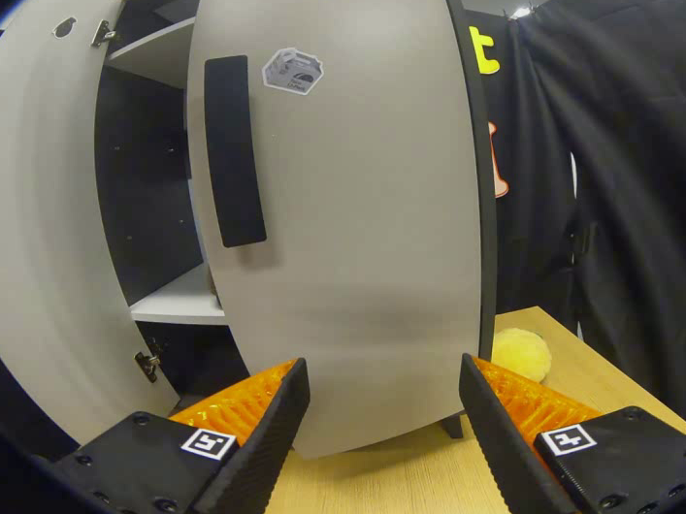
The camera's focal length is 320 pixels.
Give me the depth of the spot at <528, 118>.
That's 891 mm.
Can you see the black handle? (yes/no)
yes
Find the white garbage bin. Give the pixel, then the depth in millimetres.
This image doesn't seem to have a white garbage bin in it.
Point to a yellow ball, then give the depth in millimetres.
<521, 354>, 486 mm
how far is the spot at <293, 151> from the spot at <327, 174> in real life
Roughly 34 mm.
